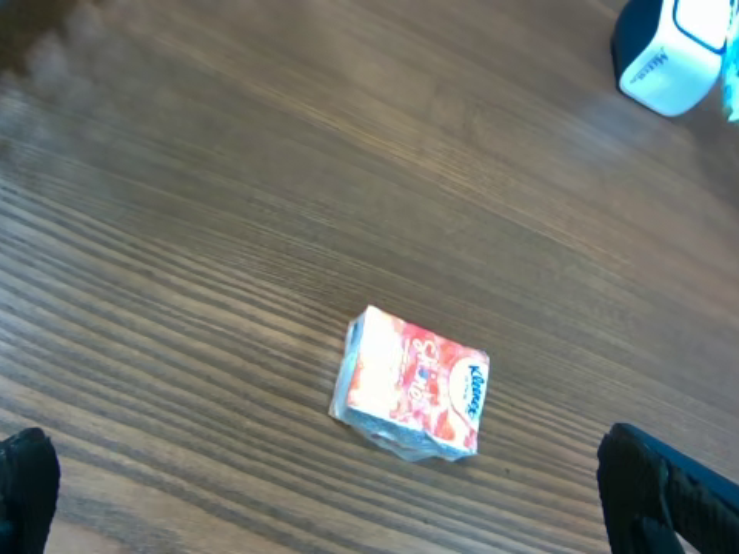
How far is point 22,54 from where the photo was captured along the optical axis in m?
0.254

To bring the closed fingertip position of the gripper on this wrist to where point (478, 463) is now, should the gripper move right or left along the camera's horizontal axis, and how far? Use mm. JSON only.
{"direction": "right", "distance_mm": 65}

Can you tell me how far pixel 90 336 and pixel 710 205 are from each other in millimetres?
544

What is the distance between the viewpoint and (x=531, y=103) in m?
0.440

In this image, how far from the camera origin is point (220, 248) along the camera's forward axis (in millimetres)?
258

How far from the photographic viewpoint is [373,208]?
1.032ft

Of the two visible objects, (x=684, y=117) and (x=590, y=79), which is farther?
(x=684, y=117)

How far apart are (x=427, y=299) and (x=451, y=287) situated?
0.022 metres

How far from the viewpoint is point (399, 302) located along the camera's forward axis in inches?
11.54

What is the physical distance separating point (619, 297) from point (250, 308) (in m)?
0.279

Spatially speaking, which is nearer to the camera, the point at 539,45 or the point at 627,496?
the point at 627,496

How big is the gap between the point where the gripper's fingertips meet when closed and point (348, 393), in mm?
135

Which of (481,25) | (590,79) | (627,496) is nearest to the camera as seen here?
(627,496)

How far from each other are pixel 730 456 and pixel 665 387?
0.065 m

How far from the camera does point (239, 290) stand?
25.3cm

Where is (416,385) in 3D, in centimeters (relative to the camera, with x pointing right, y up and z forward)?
(2.2, -5.2, 24.0)

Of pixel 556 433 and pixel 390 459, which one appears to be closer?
pixel 390 459

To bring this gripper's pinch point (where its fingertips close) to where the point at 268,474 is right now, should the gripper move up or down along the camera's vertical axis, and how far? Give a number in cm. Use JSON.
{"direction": "down", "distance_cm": 5.6}

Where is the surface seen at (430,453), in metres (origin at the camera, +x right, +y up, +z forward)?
(0.030, -0.088, 0.250)

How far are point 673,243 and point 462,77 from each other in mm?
231

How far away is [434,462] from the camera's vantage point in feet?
0.858

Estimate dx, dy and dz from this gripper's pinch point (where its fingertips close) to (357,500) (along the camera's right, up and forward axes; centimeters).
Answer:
(0.1, -7.2, 14.1)

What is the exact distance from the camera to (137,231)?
0.243m

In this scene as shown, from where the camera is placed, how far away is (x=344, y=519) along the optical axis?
0.754ft

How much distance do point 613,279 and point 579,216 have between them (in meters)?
0.055

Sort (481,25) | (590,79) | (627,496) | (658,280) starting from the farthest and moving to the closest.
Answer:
(590,79) → (481,25) → (658,280) → (627,496)

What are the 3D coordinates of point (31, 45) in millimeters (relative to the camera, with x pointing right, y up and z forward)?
(-183, 126, 259)
